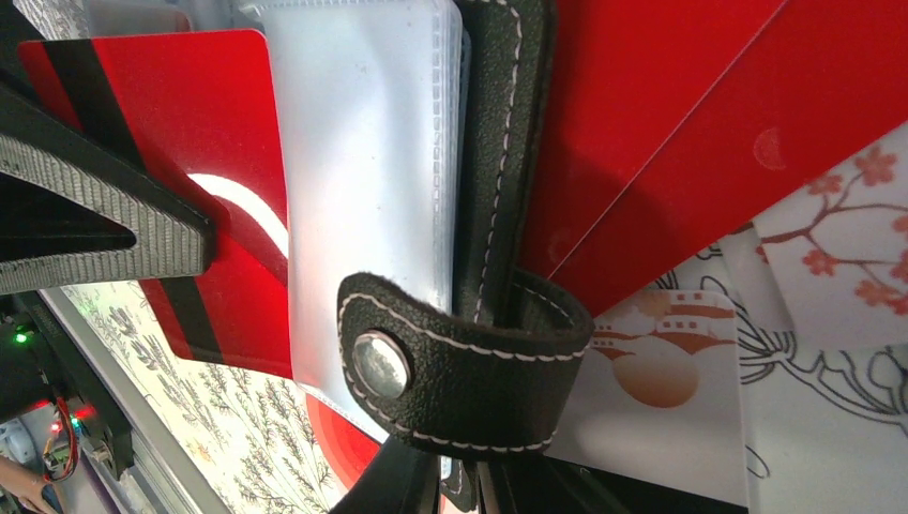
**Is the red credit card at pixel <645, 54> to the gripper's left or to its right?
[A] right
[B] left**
[A] right

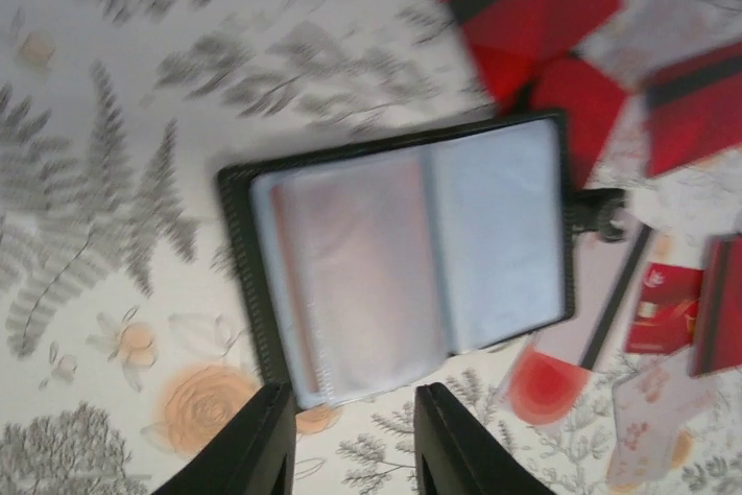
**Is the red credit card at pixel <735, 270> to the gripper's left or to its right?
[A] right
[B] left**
[A] right

